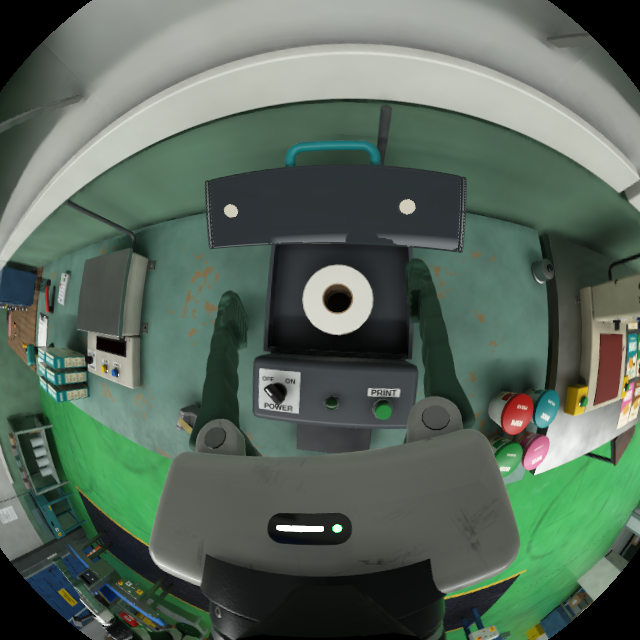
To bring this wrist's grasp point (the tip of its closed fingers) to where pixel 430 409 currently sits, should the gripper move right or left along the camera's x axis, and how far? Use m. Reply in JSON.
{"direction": "right", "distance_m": 0.034}

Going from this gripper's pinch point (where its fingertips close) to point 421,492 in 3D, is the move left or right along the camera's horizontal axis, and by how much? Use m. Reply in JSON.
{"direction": "right", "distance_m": 0.021}

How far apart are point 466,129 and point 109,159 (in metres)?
0.59

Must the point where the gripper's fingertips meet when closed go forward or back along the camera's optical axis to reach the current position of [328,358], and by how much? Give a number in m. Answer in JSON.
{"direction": "forward", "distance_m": 0.173}

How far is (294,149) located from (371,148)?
0.07 metres

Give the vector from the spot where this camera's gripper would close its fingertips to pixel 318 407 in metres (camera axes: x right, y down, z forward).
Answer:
(-0.004, 0.142, 0.135)

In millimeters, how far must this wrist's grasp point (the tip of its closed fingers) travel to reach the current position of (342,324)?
157

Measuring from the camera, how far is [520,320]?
1.382ft

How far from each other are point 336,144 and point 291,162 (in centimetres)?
4.5

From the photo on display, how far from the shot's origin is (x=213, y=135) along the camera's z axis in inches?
11.13

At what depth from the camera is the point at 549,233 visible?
429mm

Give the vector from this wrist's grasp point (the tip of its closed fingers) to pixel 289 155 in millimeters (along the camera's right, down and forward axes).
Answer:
(-31, -133, 8)

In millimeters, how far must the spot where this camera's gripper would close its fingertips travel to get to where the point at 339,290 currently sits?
202

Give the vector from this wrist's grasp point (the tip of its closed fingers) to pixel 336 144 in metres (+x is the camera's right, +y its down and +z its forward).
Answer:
(0.013, -0.139, -0.001)

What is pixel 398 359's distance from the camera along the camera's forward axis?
0.38m

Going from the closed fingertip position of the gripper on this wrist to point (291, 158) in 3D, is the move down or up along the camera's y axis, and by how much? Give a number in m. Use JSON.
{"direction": "up", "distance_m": 0.130}

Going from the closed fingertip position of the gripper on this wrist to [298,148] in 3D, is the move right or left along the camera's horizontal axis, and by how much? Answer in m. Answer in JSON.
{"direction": "left", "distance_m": 0.022}

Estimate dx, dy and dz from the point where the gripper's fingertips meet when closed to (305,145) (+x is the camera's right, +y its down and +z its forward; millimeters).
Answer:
(-15, -140, 2)

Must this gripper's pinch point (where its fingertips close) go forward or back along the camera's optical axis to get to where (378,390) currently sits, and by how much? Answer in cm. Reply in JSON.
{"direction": "forward", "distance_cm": 12.6}

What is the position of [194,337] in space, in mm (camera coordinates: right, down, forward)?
(-303, 42, 516)
